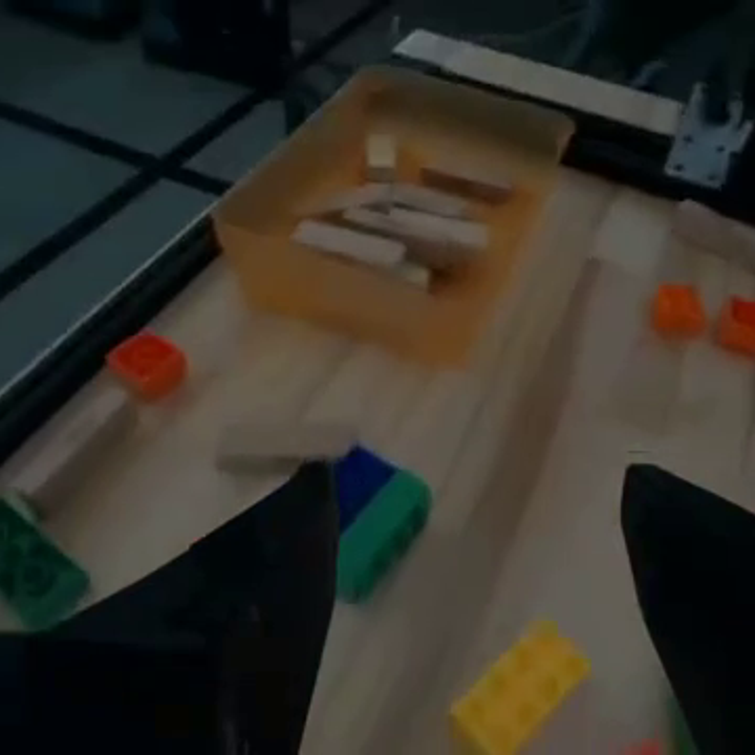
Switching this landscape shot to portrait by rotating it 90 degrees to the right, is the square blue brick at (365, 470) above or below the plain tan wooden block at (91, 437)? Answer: Below
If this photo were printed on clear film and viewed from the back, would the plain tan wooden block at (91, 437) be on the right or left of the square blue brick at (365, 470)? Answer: Right
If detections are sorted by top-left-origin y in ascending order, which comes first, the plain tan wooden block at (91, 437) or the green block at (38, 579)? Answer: The plain tan wooden block
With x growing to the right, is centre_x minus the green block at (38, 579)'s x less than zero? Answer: No
